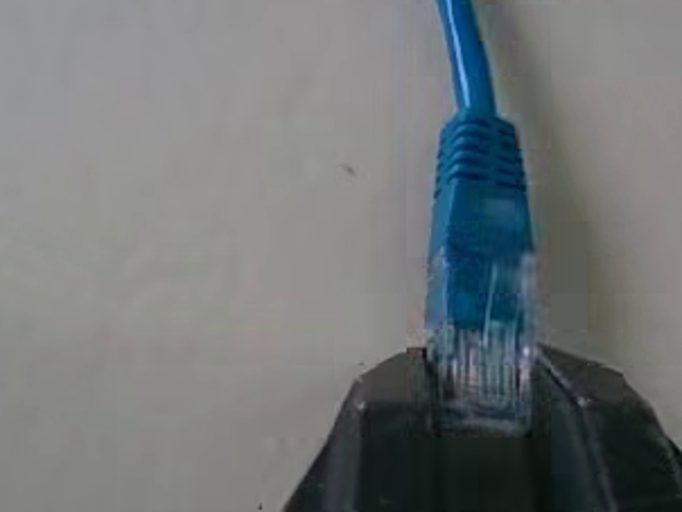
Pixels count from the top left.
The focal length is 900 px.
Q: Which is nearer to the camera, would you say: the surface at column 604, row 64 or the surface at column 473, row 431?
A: the surface at column 473, row 431
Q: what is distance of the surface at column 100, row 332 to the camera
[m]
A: 0.106 meters
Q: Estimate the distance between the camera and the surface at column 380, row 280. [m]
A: 0.109 meters
